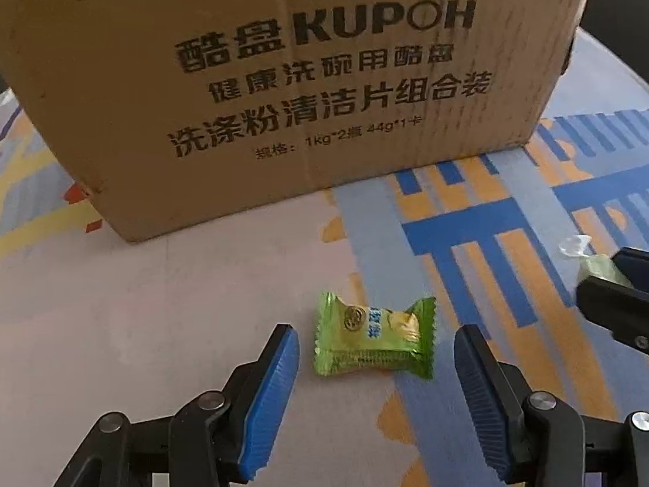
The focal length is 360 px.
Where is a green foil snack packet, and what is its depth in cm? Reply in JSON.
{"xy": [352, 335], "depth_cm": 12.5}
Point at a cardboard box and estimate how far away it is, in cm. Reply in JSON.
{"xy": [245, 31], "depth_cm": 9.2}
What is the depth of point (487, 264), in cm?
15.5
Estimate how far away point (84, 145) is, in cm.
9.8
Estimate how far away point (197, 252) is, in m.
0.16
